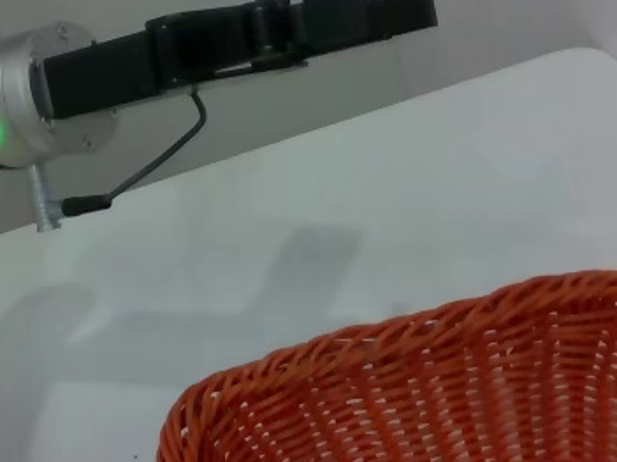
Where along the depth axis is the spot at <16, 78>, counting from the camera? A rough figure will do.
The distance from the camera to the spot at <16, 78> is 45 centimetres.

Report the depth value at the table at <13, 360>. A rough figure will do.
The camera is separated from the table at <13, 360> by 62 centimetres.

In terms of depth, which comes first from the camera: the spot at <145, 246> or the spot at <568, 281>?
Of the two, the spot at <145, 246> and the spot at <568, 281>, the one nearest the camera is the spot at <568, 281>.

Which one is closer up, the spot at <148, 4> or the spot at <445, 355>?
Of the spot at <445, 355> and the spot at <148, 4>, the one nearer the lens is the spot at <445, 355>.

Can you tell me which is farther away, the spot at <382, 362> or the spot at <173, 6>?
For the spot at <382, 362> versus the spot at <173, 6>, the deeper object is the spot at <173, 6>.

